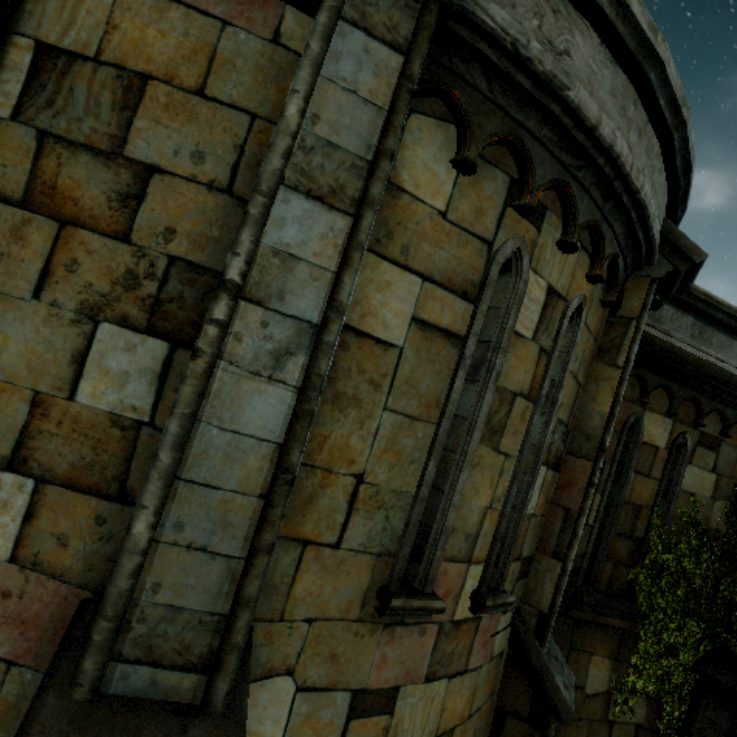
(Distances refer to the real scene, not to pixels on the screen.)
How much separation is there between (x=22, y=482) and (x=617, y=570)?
7359 mm

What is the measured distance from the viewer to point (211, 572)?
2.38m

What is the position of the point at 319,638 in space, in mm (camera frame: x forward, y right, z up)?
(2975, -301, -1663)

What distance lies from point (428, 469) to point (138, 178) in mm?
2374

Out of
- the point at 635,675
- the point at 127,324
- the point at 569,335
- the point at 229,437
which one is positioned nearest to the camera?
the point at 229,437

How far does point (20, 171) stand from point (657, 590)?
27.6ft

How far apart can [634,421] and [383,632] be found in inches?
213

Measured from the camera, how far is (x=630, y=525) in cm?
709

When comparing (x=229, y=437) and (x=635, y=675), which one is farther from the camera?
(x=635, y=675)

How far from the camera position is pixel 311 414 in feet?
8.23

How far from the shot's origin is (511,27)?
293 cm

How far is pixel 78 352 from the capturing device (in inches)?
100

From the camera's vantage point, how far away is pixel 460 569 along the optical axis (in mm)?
3590

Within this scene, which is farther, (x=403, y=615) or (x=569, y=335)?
(x=569, y=335)

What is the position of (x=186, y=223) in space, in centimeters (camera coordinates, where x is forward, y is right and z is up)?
(265, -97, 76)

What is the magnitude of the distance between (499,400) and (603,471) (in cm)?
420

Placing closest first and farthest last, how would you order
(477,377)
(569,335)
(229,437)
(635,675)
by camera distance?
(229,437) → (477,377) → (569,335) → (635,675)

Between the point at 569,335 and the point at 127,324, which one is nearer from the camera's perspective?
the point at 127,324

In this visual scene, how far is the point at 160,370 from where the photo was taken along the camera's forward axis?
8.51 ft

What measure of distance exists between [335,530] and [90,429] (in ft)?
4.84

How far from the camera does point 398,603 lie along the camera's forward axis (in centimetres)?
305

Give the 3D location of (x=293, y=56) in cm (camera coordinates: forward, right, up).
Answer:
(279, -42, 171)

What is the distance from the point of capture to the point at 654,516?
266 inches
